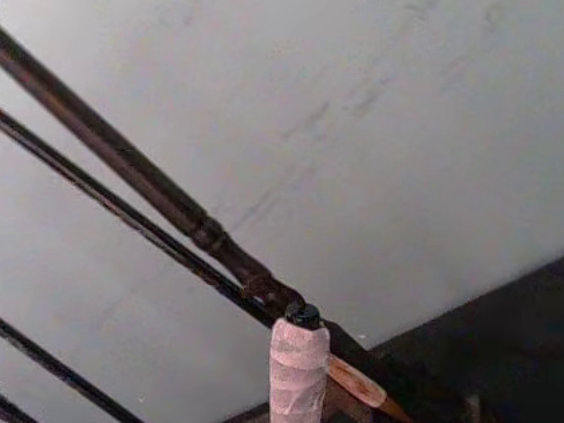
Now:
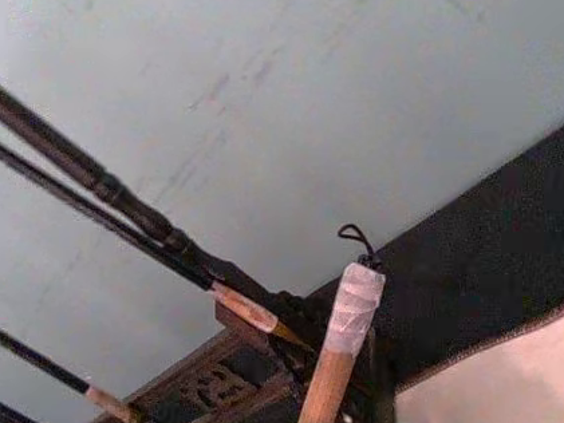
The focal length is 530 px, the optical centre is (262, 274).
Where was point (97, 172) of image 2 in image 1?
[197, 216]
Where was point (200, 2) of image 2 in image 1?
[306, 24]
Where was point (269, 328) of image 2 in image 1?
[376, 403]
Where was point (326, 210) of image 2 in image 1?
[418, 253]
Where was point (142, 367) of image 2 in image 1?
[198, 395]
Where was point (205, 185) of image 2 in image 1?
[288, 217]
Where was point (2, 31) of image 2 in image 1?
[91, 46]
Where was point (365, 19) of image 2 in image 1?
[492, 50]
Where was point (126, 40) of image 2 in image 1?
[221, 62]
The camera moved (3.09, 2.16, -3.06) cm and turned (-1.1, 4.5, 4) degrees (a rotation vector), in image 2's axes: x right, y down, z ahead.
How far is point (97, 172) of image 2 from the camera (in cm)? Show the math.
In image 1: (197, 216)
Lens distortion: small
With the camera's turn undone = (197, 216) rotated by (1.1, -4.5, -4) degrees = (150, 211)
Disparity in x = 150 − 97 = 53 px
Pixels from centre = 150 − 262 = -112 px
Depth = (focal length × move right − pixels from centre × move ahead) ÷ disparity = (530 × 3.09 − (-112) × (-3.06)) ÷ 53 = (1637.7 − 342.72) ÷ 53 = 1294.98 ÷ 53 = 24.4 cm
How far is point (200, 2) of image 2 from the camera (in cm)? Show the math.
In image 1: (306, 24)
Lens distortion: small
With the camera's turn undone = (306, 24) rotated by (1.1, -4.5, -4) degrees = (247, 11)
Disparity in x = 247 − 200 = 47 px
Pixels from centre = 247 − 262 = -15 px
Depth = (focal length × move right − pixels from centre × move ahead) ÷ disparity = (530 × 3.09 − (-15) × (-3.06)) ÷ 47 = (1637.7 − 45.9) ÷ 47 = 1591.8 ÷ 47 = 33.9 cm
